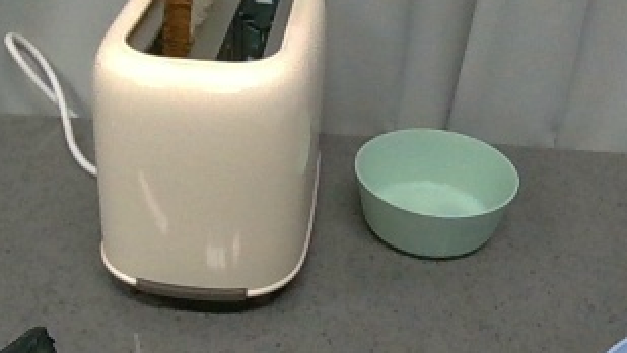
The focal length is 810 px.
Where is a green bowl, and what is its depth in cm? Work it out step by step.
Pixel: (435, 187)
Edge pixels: (360, 192), (516, 192)
Apparent size = 516 - 360 = 156 px
Real size ≈ 11.3 cm
Depth = focal length * real size / apparent size = 810 * 11.3 / 156 = 58.7 cm
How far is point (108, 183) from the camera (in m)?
0.479
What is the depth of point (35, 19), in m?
0.700
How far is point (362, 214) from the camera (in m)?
0.622
